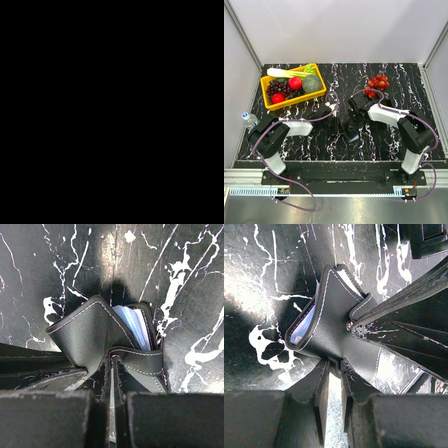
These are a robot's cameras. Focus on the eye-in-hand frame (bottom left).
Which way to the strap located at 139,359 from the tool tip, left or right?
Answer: Right.
